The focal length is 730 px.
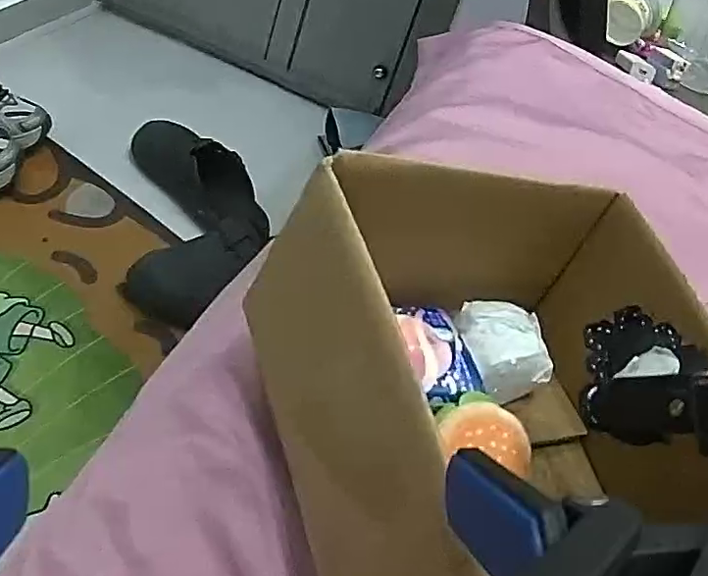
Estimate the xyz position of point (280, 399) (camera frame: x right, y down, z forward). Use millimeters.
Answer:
(-26, 40, 261)

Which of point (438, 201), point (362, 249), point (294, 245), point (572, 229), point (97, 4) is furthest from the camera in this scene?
point (97, 4)

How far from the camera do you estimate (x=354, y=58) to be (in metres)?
1.39

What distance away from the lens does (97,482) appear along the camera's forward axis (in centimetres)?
27.0

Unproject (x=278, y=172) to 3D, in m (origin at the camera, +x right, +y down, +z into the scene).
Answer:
(-0.127, -0.199, 1.243)

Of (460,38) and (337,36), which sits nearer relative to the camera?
(460,38)

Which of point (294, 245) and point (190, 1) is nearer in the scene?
point (294, 245)

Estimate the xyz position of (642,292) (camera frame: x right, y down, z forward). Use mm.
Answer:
(130, 2, 311)

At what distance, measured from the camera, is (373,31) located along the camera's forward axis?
1.34m

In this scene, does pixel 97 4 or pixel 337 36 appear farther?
pixel 97 4

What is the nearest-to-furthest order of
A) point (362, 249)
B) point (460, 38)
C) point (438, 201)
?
point (362, 249) → point (438, 201) → point (460, 38)

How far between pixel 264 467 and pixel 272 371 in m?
0.04

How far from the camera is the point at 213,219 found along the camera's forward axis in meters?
1.04

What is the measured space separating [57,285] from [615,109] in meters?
0.70

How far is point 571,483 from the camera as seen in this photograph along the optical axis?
0.32m

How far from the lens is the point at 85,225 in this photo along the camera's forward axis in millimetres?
990

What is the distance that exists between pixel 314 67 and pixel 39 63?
545mm

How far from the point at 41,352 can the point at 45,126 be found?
1.378 ft

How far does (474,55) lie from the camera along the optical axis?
628 millimetres

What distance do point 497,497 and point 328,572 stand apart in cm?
11.7

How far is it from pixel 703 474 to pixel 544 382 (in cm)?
8.7

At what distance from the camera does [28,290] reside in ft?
2.86

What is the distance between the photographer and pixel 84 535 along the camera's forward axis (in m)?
0.24
